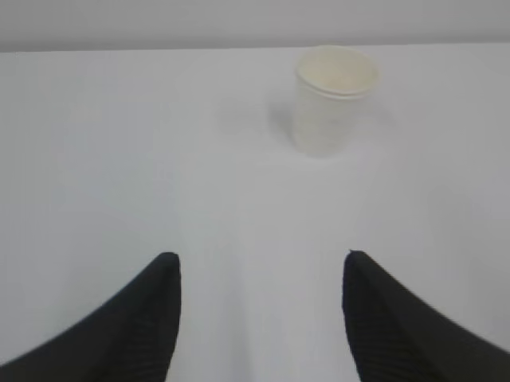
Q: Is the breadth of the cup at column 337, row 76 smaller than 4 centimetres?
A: nope
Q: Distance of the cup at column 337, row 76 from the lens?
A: 14.5 inches
